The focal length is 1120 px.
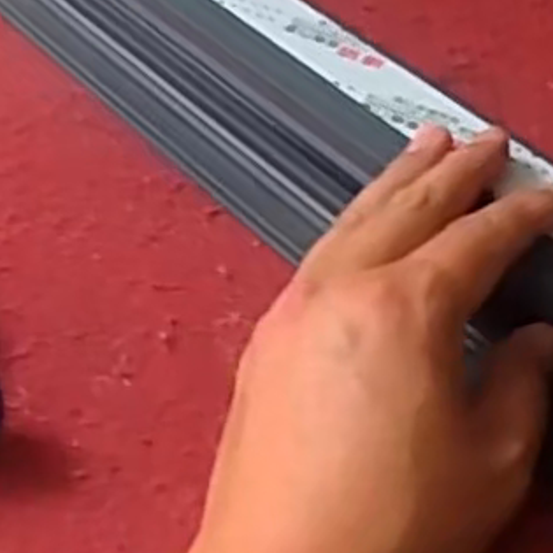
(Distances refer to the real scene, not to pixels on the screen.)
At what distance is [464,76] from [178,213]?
0.182 m

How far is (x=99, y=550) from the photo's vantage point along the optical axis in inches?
14.50

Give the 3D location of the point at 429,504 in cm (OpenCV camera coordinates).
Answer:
(4.2, 6.3, 31.9)

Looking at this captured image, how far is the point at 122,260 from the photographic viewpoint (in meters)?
0.463

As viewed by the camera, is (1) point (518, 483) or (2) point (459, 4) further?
(2) point (459, 4)

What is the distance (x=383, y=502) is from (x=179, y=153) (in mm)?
241

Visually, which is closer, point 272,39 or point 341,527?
point 341,527

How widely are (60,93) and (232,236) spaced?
0.131m

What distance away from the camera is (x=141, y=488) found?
15.28 inches

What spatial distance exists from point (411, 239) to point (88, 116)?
0.221 m

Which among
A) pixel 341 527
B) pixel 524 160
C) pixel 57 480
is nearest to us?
pixel 341 527

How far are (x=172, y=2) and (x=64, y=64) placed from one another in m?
0.075

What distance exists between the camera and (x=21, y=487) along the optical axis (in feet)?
1.259

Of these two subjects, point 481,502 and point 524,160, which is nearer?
point 481,502

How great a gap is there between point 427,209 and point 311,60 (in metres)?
0.115

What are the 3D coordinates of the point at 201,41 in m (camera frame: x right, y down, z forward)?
(-0.034, -0.107, 0.504)

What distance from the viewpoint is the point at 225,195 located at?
1.617 feet

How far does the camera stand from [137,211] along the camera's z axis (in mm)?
485

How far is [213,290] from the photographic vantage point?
0.455m

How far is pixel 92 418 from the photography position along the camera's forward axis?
0.406m

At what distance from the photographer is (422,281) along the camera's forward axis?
343 mm

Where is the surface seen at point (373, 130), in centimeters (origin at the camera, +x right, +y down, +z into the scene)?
(3.7, -5.7, 44.0)

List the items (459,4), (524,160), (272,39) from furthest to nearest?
(459,4) > (272,39) > (524,160)
